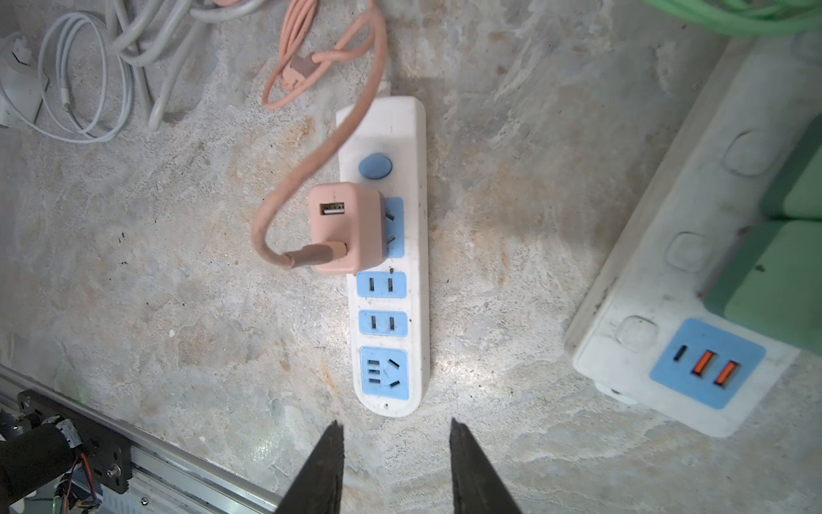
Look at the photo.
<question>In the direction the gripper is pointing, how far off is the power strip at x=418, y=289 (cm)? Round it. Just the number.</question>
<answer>10</answer>
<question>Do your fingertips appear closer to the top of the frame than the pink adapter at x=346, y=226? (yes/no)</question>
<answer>No</answer>
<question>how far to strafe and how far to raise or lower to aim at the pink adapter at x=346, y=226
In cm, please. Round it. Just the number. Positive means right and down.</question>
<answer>-3, -4</answer>
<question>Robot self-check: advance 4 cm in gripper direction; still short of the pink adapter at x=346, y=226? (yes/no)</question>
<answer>Yes</answer>
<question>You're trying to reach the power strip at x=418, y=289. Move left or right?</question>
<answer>right</answer>
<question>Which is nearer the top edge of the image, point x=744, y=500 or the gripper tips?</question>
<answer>The gripper tips</answer>
